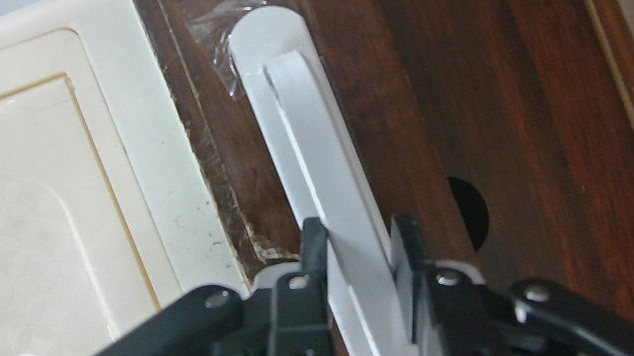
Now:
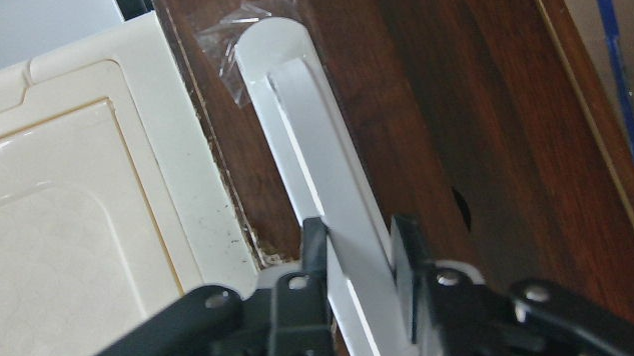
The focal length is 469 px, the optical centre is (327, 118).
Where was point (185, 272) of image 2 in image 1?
[160, 278]
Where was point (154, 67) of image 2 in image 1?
[121, 38]
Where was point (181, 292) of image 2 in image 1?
[155, 301]
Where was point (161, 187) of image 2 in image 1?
[131, 180]
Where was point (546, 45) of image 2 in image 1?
[581, 19]
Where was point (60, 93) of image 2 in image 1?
[8, 68]
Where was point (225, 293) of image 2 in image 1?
on the gripper
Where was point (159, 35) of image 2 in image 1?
[126, 0]
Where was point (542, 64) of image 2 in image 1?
[576, 41]
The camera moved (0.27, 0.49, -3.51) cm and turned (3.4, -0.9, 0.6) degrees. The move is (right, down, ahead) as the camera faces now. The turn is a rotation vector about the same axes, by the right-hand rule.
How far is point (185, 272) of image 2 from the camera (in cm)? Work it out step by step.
In image 1: (160, 278)
Lens distortion: small
With the camera's turn undone = (160, 278) rotated by (-3.4, 0.9, -0.6) degrees = (166, 311)
Shift in y = 311 - 272 = 39 px
Pixels from centre = 311 - 118 = 193 px
Depth = (focal length * move down - pixels from centre * move ahead) / shift = (469 * 0.49 - 193 * (-3.51)) / 39 = (229.81 - (-677.43)) / 39 = 907.24 / 39 = 23.3 cm
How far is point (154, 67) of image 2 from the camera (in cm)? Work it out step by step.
In image 1: (121, 38)
Lens distortion: small
With the camera's turn undone = (121, 38) rotated by (-3.4, 0.9, -0.6) degrees = (131, 69)
Shift in x = 131 - 154 = -23 px
Pixels from centre = 131 - 327 = -196 px
Depth = (focal length * move right - pixels from centre * move ahead) / shift = (469 * 0.27 - (-196) * (-3.51)) / (-23) = (126.63 - 687.96) / (-23) = -561.33 / (-23) = 24.4 cm
